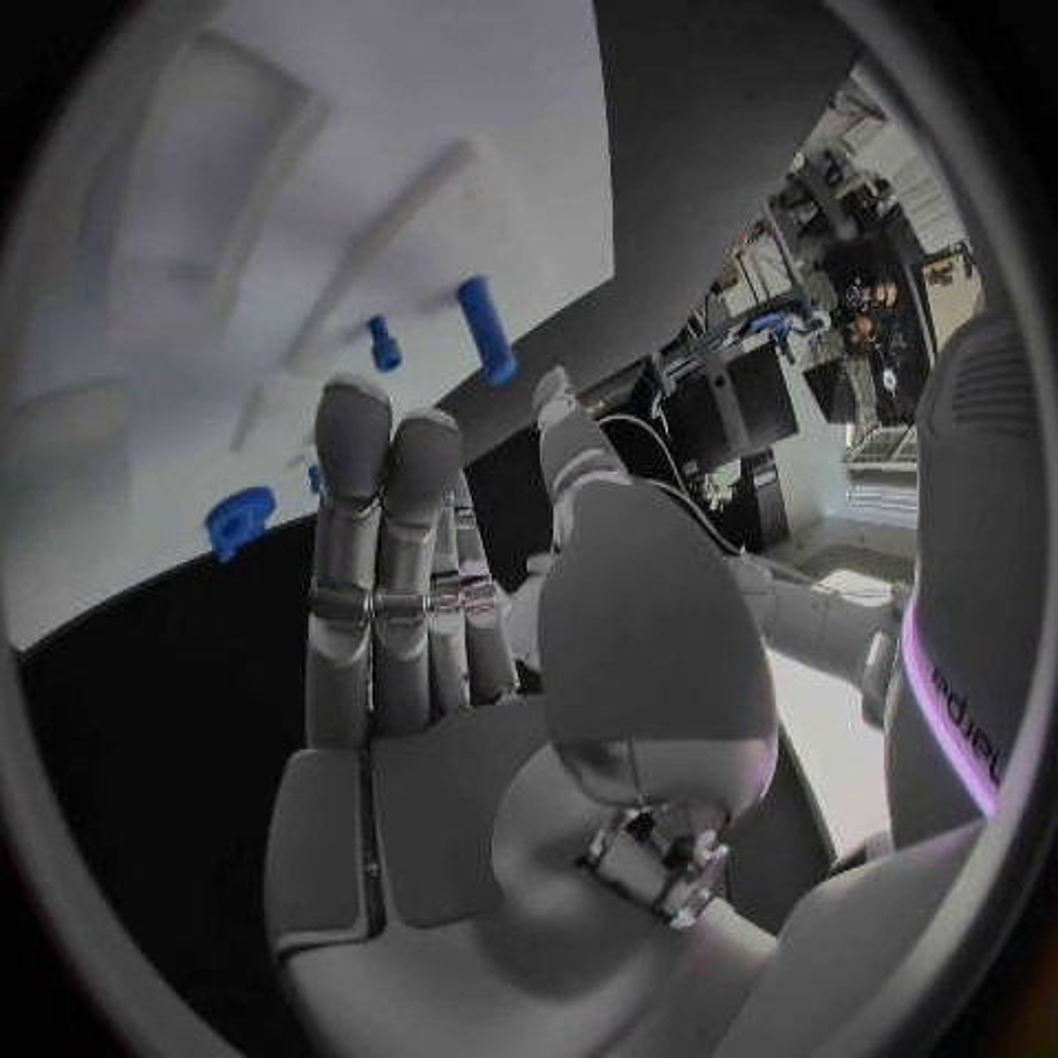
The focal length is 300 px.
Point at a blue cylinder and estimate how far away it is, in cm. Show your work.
Location: (497, 358)
Opposite edges: (468, 281), (505, 383)
Size in pixels = sqrt((505 - 468)^2 + (383 - 281)^2) = 109 px
True size: about 4.6 cm
Distance from the camera = focal length * true size / size in pixels = 300 * 4.6 / 109 = 12.7 cm
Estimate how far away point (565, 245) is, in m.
0.135
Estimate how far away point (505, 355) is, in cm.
12.4
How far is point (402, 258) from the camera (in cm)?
9.1
